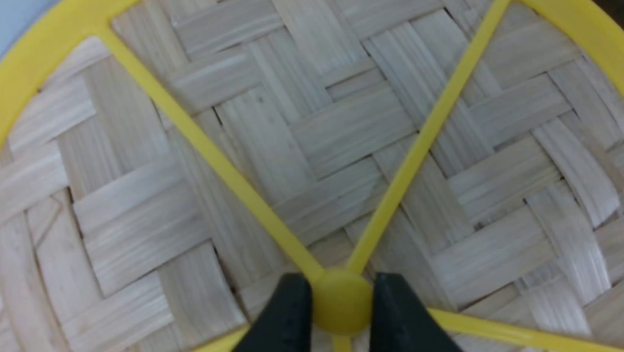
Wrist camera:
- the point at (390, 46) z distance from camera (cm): 15.6
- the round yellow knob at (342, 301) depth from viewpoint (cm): 12.5
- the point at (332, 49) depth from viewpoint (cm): 15.6
